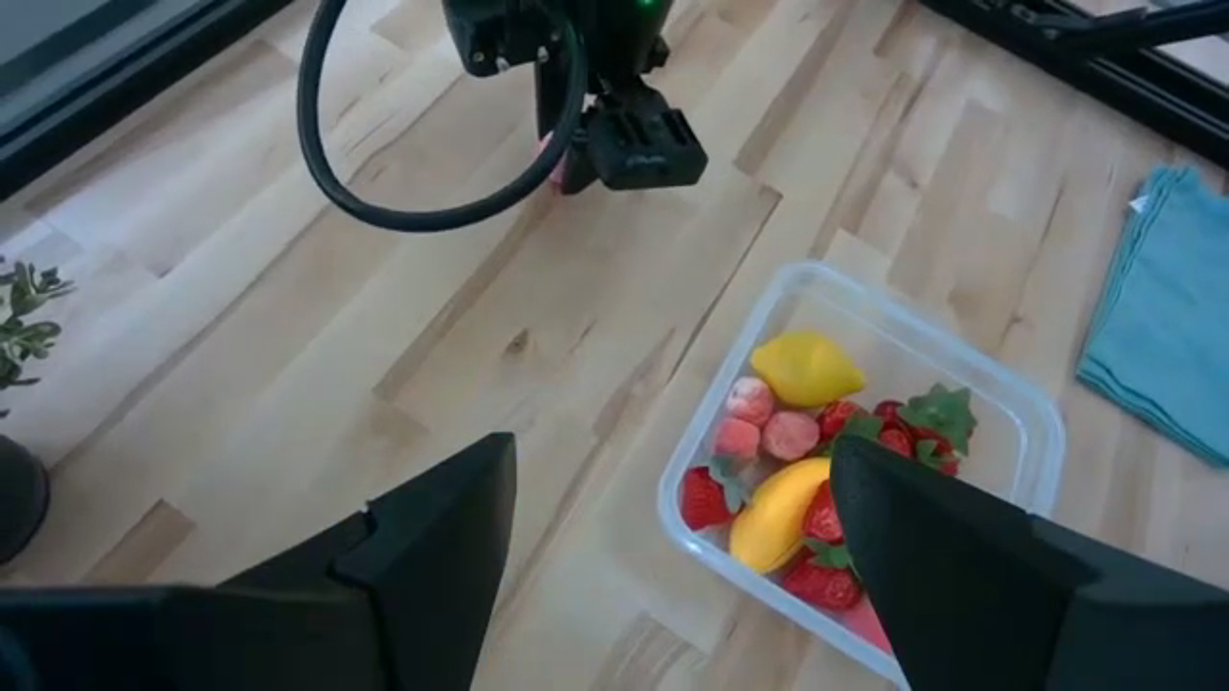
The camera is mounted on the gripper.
Prompt: Is the lemon's pixel x-coordinate less than half the image width?
Response: no

Prompt: Reading the image line by line, starting at the top like a page of text, which of the yellow banana or the lemon comes earlier?
Response: the lemon

Prompt: Is the lemon closer to the image's left edge than to its right edge?
Response: no

